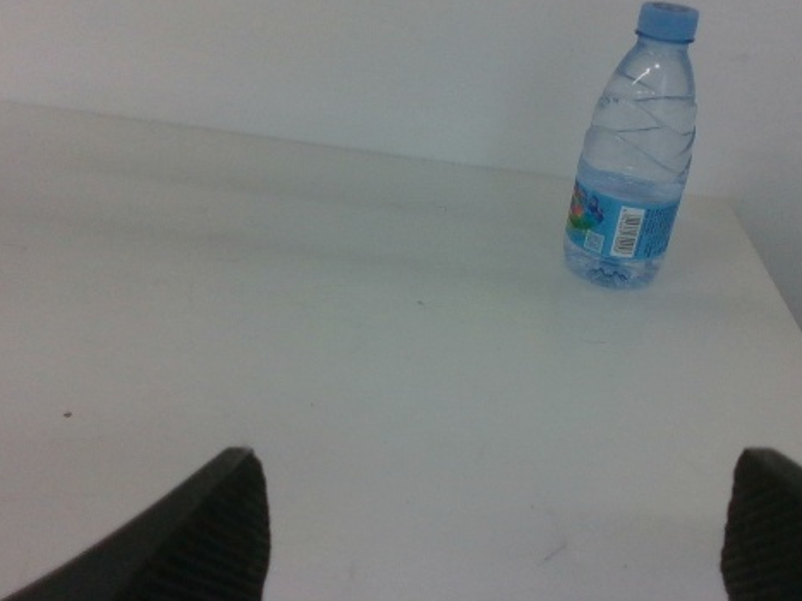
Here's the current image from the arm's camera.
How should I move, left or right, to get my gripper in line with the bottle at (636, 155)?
right
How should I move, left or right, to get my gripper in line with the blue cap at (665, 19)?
right
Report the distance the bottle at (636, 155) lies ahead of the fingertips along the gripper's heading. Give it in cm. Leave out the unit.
34.7
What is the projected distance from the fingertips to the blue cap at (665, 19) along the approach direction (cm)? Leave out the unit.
34.6
